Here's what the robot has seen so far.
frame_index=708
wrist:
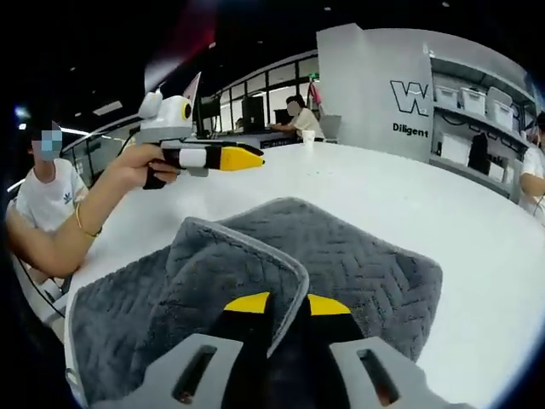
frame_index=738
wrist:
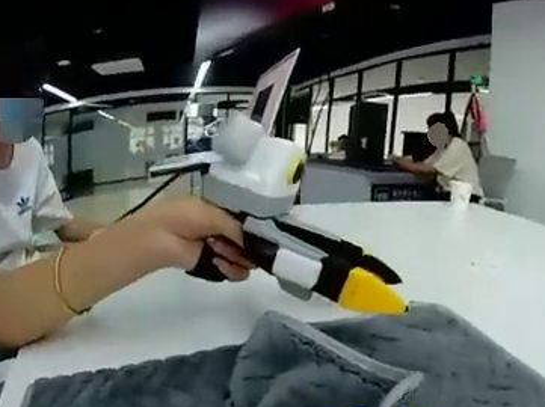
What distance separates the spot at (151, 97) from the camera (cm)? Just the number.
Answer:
604.1
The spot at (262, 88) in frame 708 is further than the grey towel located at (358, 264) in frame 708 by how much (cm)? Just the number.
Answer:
385.6
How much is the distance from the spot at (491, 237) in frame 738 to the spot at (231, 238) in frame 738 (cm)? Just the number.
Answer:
56.9
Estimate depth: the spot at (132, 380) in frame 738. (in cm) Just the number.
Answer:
18.2
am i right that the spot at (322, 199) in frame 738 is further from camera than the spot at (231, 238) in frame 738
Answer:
Yes.
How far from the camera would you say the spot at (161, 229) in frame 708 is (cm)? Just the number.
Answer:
24.9
